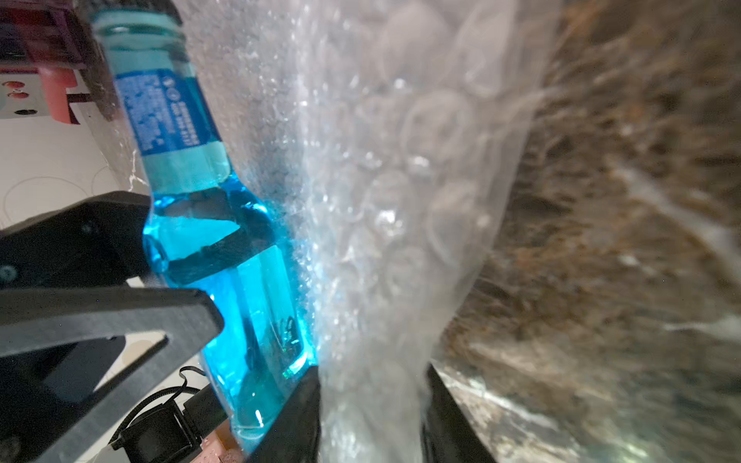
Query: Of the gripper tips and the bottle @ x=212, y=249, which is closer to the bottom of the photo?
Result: The gripper tips.
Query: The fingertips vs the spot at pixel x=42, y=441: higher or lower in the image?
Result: Higher.
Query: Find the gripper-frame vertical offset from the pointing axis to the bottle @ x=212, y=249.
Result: 0.034 m up.
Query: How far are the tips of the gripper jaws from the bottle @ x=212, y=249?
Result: 0.078 m.
